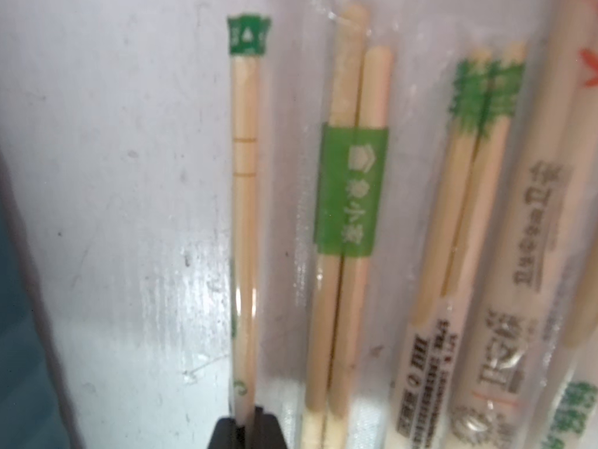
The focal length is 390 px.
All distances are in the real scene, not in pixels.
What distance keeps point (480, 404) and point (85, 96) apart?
0.392 ft

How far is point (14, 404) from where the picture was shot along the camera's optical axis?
103 millimetres

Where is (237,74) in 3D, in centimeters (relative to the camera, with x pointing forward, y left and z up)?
(8.0, 1.3, 2.9)

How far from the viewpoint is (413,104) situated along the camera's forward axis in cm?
8.4

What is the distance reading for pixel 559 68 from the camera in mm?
78

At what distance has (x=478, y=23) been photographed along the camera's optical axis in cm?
7.8

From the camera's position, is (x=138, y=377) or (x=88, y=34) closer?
(x=88, y=34)

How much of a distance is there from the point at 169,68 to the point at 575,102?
0.271ft

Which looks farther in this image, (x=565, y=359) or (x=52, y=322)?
(x=52, y=322)

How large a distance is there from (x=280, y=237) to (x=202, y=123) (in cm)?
3.2

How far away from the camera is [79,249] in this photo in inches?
4.24

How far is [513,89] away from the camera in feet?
0.260

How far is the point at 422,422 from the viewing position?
0.340ft

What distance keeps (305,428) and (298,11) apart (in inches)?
3.86

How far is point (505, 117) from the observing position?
0.081 meters

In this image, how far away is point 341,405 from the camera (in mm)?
107

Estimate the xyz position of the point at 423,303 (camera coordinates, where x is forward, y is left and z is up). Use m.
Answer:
(0.095, -0.028, -0.017)

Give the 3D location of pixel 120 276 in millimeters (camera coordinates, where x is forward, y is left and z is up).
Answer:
(108, 52, -14)

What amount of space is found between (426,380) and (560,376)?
28mm

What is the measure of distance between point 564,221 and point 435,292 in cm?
2.8
